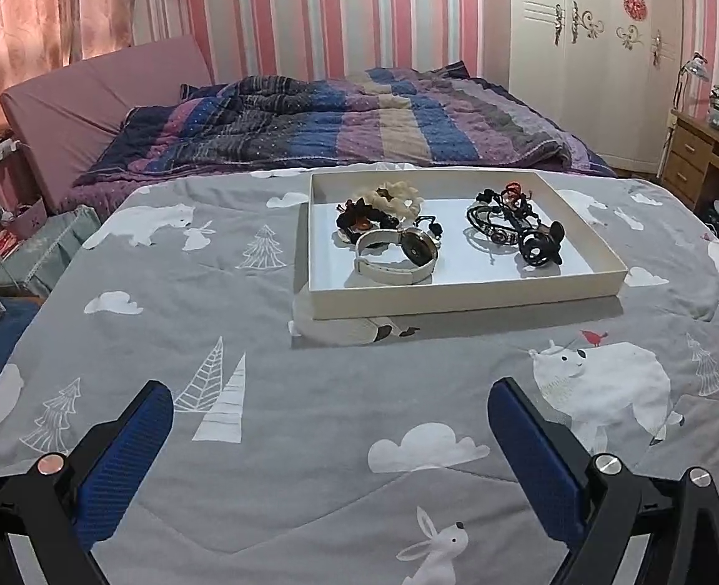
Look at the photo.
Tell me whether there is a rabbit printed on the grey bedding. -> Yes, a white rabbit is printed on it.
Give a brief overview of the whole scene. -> A shallow cream box holding a watch and some dark hair ties or trinkets sits on grey bedding printed with white animals, clouds and trees. Behind it are a rumpled multicoloured quilt, a pink headboard, a striped wall and a pale wardrobe. Two dark gripper fingers with blue pads reach in from the bottom of the view.
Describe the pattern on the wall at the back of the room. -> The wall has vertical stripes in pink, red and pale tones.
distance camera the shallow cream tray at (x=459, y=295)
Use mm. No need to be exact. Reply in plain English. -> Roughly 325 mm.
